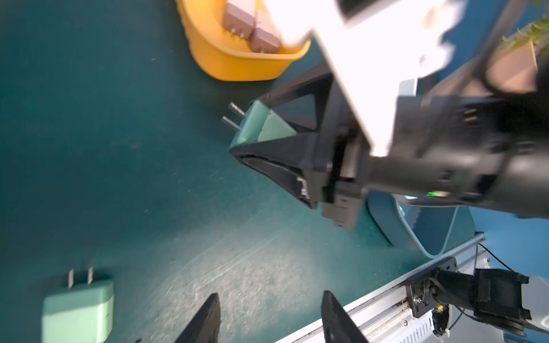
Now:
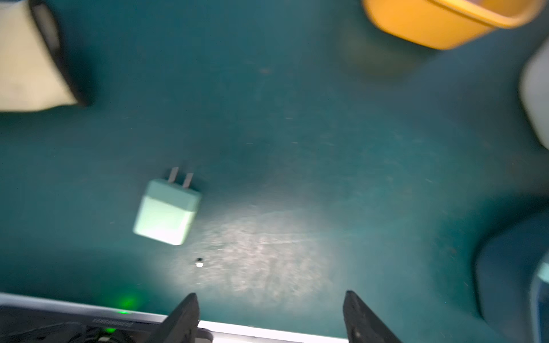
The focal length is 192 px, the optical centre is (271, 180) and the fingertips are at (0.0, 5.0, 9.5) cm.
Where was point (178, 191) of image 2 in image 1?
[82, 292]
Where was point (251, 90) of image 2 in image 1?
[127, 165]
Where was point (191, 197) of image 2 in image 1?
[100, 288]
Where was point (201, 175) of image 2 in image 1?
[105, 263]
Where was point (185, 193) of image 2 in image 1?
[91, 289]
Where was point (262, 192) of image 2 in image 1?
[177, 246]
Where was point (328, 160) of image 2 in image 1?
[225, 191]
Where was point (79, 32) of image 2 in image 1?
out of view
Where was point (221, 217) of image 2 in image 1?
[144, 289]
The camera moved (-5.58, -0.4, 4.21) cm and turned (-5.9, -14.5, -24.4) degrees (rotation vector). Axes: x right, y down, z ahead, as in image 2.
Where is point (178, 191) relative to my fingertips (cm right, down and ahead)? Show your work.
Same point in image 1: (82, 292)
Lens distortion: small
Corrected for the turn = (82, 292) rotated by (5.9, 14.5, 24.4) degrees = (145, 190)
Shift in x = 145 - 178 = -33 px
Pixels from centre = 145 - 271 = -126 px
Depth = (focal length · move right - pixels from centre · move ahead) / shift = (192 · (-5.58) - (-126) · 4.21) / (-33) = (-1071.36 - (-530.46)) / (-33) = -540.9 / (-33) = 16.4 cm
Right of the camera = (x - centre x) · depth / focal length = (178 - 271) · 16.4 / 192 = -7.9 cm
Down from the camera = (y - centre y) · depth / focal length = (191 - 180) · 16.4 / 192 = 0.9 cm
From the fingertips = (right, down, depth) - fingertips = (-7.9, 0.9, 16.4) - (0.0, 5.0, 9.5) = (-7.9, -4.1, 6.9) cm
Is that point where the fingertips would close? no
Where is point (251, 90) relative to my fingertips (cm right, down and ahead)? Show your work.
Same point in image 1: (127, 165)
Lens distortion: small
Corrected for the turn = (127, 165) rotated by (5.9, 14.5, 24.4) degrees = (208, 106)
Shift in x = 208 - 251 = -43 px
Pixels from centre = 208 - 271 = -63 px
Depth = (focal length · move right - pixels from centre · move ahead) / shift = (192 · (-5.58) - (-63) · 4.21) / (-43) = (-1071.36 - (-265.23)) / (-43) = -806.13 / (-43) = 18.7 cm
Right of the camera ≈ -2.0 cm
Down from the camera ≈ -8.2 cm
From the fingertips = (right, down, depth) - fingertips = (-2.0, -8.2, 18.7) - (0.0, 5.0, 9.5) = (-2.0, -13.2, 9.2) cm
Is that point where the fingertips would close? no
